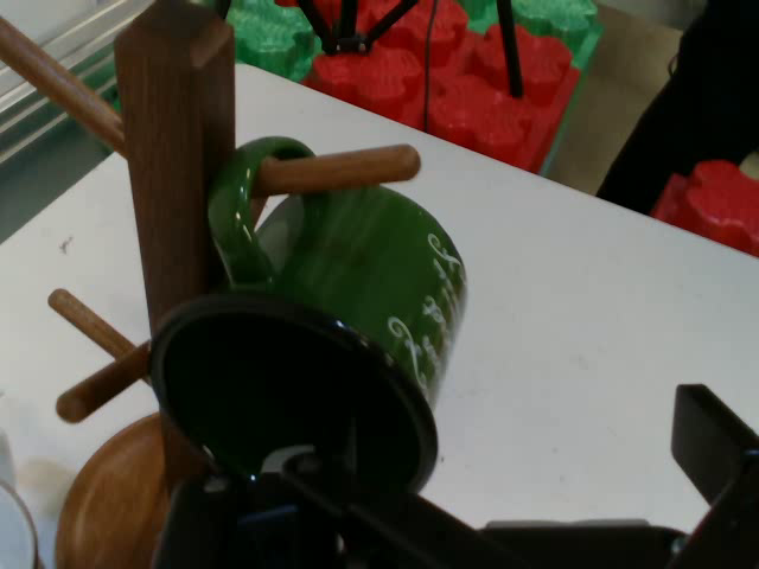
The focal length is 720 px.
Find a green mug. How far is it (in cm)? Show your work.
Pixel: (357, 263)
Endpoints: (214, 177), (439, 385)
Apparent size = √((439 - 214)² + (385 - 177)²) = 306 px
Actual size ≈ 8.7 cm
Distance = focal length · actual size / apparent size = 720 · 8.7 / 306 = 20.5 cm
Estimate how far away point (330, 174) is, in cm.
18.1
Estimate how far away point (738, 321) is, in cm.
60.0
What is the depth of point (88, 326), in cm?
29.4
